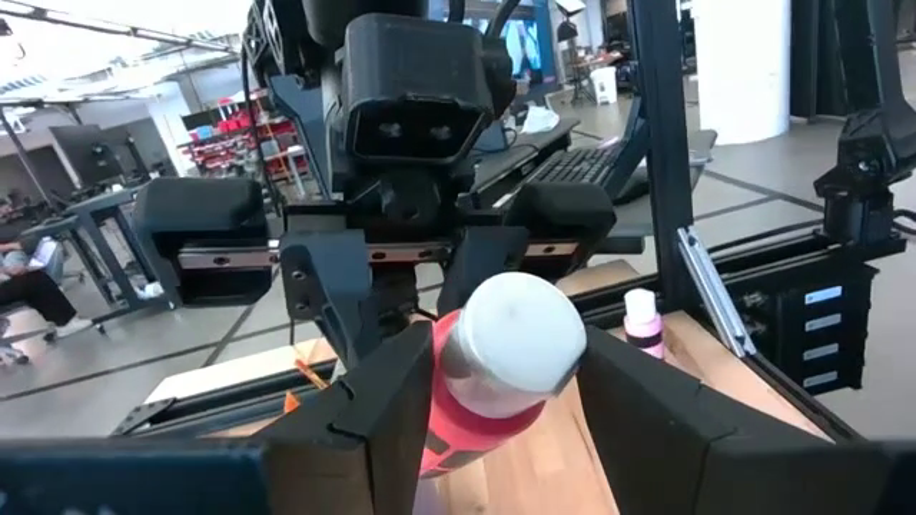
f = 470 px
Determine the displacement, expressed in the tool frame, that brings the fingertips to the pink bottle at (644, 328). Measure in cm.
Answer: right by 15.9, down by 15.0, forward by 28.8
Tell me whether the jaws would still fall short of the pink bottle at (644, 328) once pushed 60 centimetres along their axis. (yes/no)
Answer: no
